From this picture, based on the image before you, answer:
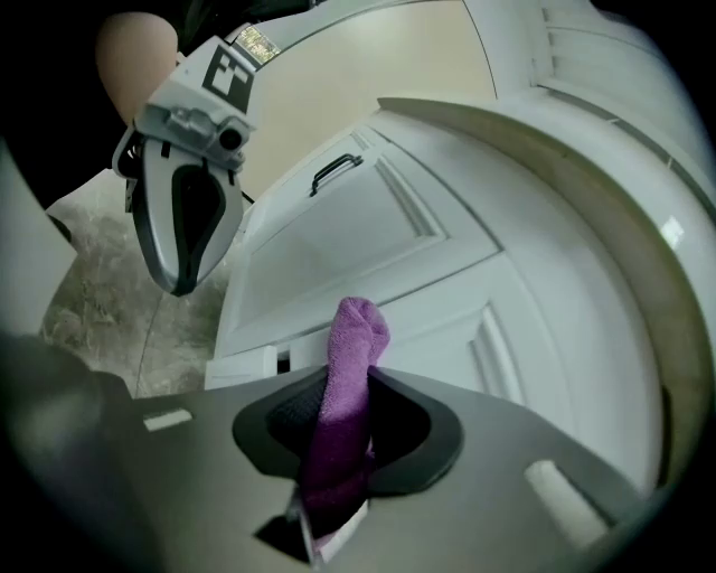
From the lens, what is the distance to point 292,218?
325 millimetres

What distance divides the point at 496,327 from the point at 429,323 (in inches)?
1.80

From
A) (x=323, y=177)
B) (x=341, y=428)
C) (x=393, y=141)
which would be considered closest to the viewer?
(x=341, y=428)

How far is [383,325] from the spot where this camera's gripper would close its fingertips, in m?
0.04

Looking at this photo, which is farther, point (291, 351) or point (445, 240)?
point (291, 351)

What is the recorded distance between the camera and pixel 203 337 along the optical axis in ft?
1.25

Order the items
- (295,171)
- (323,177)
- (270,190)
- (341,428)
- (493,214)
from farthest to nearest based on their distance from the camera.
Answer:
(270,190), (295,171), (323,177), (493,214), (341,428)

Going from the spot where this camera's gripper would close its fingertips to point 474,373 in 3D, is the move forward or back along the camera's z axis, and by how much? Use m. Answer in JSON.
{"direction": "back", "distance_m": 0.019}

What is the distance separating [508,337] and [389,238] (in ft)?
0.44

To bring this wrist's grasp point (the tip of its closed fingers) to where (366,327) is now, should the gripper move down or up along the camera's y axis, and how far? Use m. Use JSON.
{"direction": "up", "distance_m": 0.023}

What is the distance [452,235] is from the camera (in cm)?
13.3

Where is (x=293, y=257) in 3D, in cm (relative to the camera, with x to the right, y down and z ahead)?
(-9.9, -4.0, 25.4)

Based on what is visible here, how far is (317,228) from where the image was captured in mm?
253

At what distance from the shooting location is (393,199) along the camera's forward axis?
0.19m

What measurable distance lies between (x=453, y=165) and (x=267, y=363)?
0.33 metres

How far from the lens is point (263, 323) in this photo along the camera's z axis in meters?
0.23

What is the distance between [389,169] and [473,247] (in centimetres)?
18.1

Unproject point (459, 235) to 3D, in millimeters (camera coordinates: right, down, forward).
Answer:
(88, -41, 130)

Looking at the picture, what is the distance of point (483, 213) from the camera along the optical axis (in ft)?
0.41

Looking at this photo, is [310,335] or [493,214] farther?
[310,335]

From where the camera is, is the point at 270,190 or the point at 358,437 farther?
the point at 270,190

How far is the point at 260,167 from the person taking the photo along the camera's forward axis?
73.1 cm

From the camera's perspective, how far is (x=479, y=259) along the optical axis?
113 mm

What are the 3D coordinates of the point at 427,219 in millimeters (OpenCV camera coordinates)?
(70, -62, 153)

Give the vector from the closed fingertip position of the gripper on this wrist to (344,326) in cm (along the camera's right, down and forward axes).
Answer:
(-0.2, -2.4, 0.5)

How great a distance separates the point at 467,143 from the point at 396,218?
161 mm

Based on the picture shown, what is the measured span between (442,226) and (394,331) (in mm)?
104
